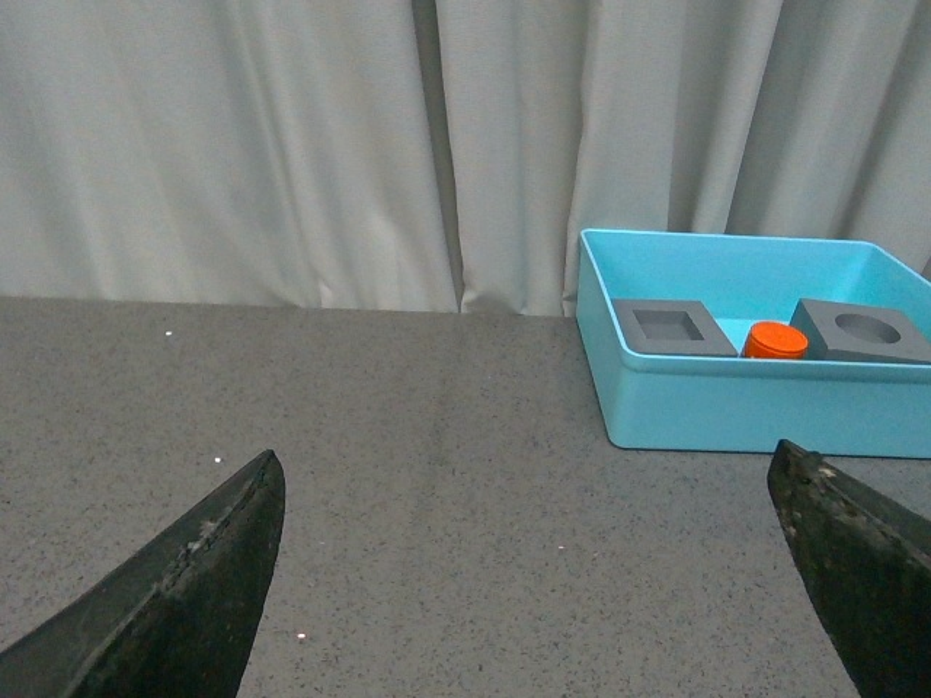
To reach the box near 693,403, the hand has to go right.
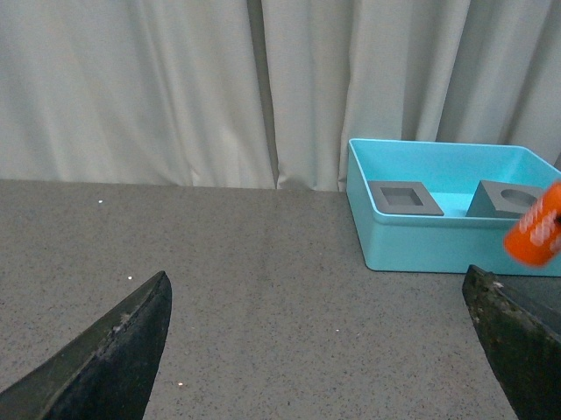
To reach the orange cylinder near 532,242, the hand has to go right.
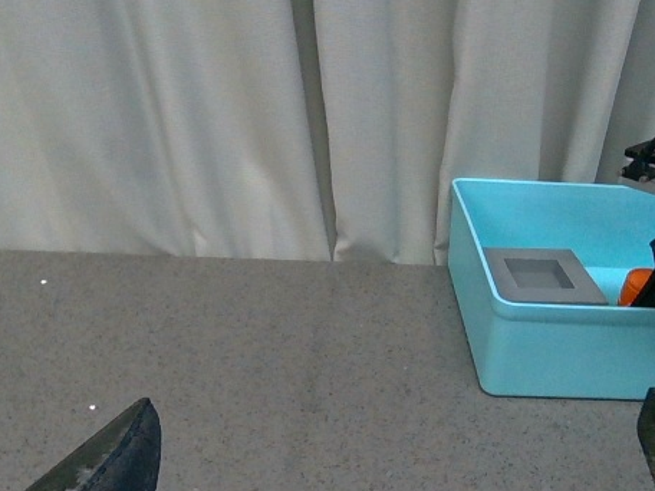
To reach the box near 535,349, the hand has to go right.
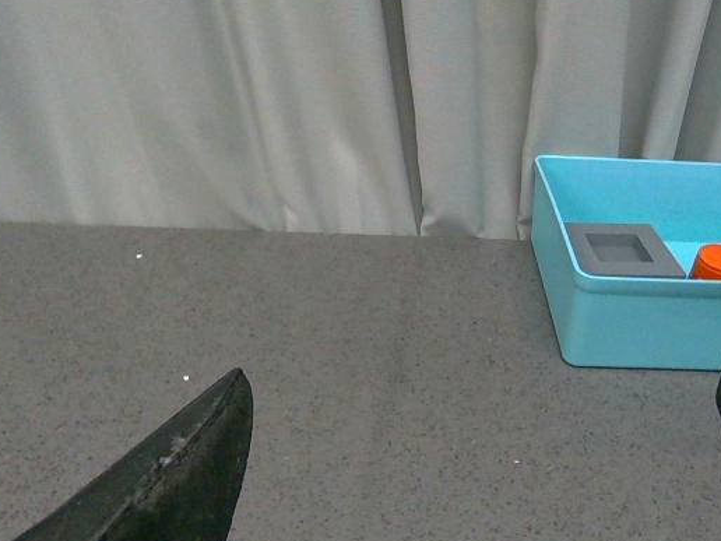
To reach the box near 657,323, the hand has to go right.
